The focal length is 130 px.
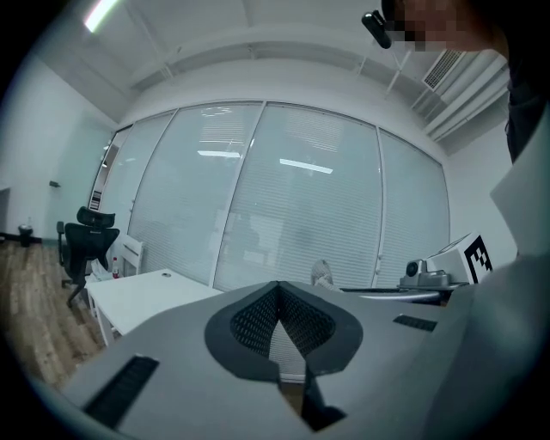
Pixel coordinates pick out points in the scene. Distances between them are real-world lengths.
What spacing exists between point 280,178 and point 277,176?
0.088 feet

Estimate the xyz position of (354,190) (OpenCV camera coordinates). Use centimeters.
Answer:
(55.8, -20.4, 82.8)

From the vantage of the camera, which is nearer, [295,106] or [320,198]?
[320,198]

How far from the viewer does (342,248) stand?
77.1 centimetres

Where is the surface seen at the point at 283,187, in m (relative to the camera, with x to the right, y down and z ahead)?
(0.050, -0.209, 0.846)

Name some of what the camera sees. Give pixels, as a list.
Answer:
- table [141,291]

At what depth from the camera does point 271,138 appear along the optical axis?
0.913m

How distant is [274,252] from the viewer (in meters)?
0.785

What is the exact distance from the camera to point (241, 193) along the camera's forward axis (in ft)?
2.793

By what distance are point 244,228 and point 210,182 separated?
43.7 cm

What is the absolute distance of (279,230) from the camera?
80.4 centimetres

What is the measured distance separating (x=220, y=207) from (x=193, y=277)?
0.529m

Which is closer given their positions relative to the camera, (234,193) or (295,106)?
(234,193)

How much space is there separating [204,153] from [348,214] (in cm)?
119.0

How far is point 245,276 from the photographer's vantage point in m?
0.768

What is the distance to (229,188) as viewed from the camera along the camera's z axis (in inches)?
33.82

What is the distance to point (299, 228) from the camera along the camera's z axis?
80.2 cm
